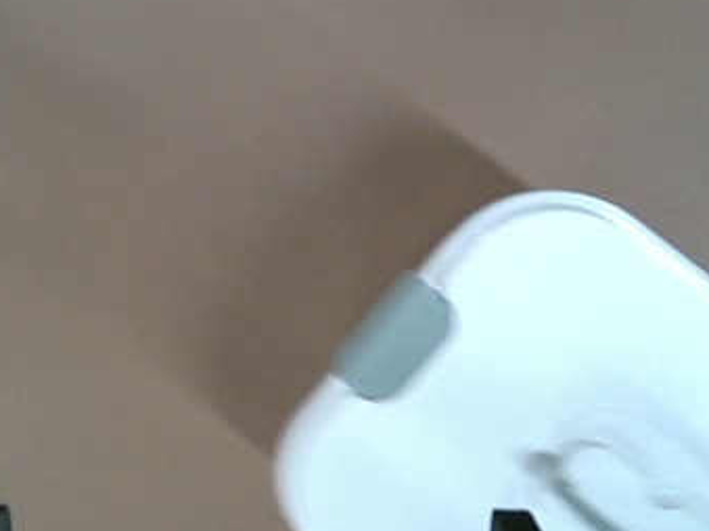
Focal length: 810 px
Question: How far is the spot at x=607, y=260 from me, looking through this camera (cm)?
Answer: It's about 39.2 centimeters away.

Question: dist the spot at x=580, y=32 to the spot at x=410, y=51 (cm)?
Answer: They're about 10.7 centimeters apart.

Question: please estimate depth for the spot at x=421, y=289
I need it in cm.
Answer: Roughly 39.7 centimeters.

